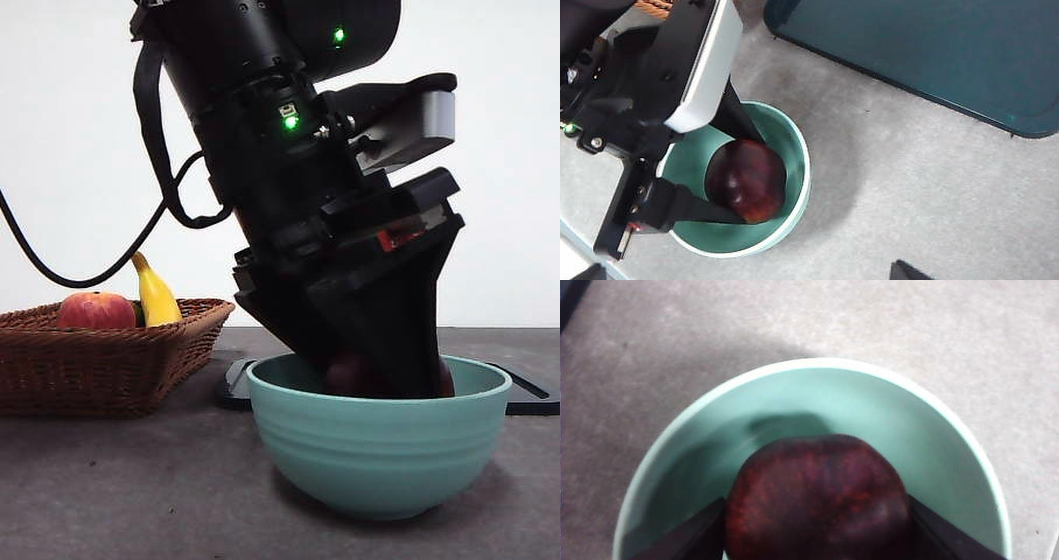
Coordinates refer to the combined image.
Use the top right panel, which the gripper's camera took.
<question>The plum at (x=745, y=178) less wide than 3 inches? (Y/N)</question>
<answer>Y.</answer>
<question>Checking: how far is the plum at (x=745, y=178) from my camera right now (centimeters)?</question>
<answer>About 30.7 centimeters.</answer>
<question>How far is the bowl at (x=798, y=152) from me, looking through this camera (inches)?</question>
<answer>About 13.1 inches.</answer>
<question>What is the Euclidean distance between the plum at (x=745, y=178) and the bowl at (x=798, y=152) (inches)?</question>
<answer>About 1.9 inches.</answer>
